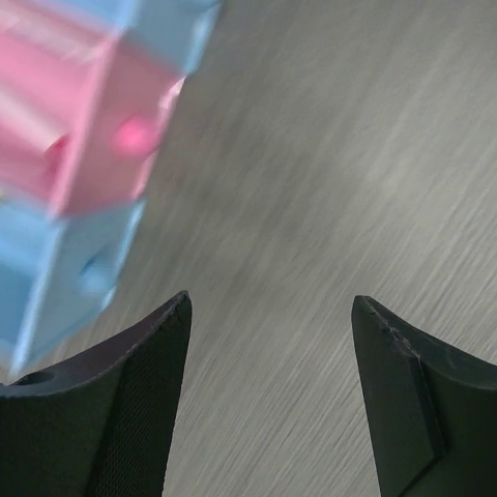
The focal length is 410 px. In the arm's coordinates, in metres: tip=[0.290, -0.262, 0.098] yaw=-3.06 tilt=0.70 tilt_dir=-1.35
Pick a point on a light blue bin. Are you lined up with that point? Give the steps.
Light blue bin: pixel (52, 282)
Where the gripper would land if lowered vertically: (294, 255)
Gap right in the image ≈ -0.098 m
Gap up in the image ≈ 0.000 m
Image right, in the arm's axes = (cos(yaw), sin(yaw)) = (cos(-3.06), sin(-3.06)) = (-0.997, -0.082)
Image up, in the arm's axes = (-sin(yaw), cos(yaw)) = (0.082, -0.997)
Move = gap right × image right + gap up × image up = -0.098 × (-0.997, -0.082) + 0.000 × (0.082, -0.997) = (0.098, 0.008) m
Goal = tip + move = (0.290, -0.262) + (0.098, 0.008) = (0.388, -0.254) m
Length of the move = √(0.098² + 0.008²) = 0.098 m
Lined up (within 0.02 m)? 0.098 ≥ 0.02, so no
